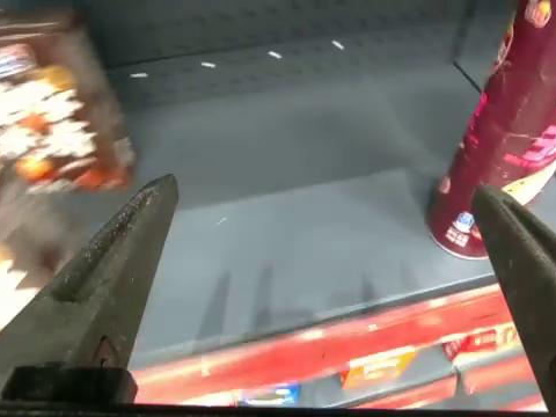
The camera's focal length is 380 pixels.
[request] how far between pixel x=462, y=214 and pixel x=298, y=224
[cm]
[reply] about 13.2 centimeters
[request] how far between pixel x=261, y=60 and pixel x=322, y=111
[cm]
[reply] about 8.8 centimeters
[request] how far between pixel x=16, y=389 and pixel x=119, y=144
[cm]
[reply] about 31.2 centimeters
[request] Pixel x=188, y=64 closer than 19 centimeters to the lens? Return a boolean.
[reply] false
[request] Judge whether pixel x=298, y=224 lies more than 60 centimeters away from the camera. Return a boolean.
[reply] false
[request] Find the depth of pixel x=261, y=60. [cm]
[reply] about 42.1 centimeters
